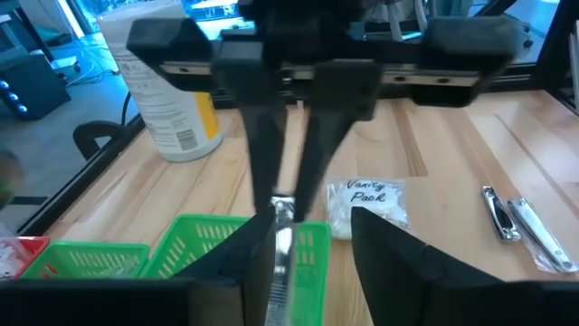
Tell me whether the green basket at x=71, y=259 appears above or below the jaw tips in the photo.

below

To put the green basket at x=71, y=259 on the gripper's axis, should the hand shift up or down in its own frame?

down

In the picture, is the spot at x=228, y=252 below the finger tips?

yes

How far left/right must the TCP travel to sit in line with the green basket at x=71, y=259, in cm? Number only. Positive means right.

-22.7

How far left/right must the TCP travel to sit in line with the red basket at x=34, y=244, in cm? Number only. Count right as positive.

-26.3

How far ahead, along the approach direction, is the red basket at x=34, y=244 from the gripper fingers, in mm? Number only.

144

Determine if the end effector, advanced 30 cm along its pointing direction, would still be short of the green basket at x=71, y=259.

no

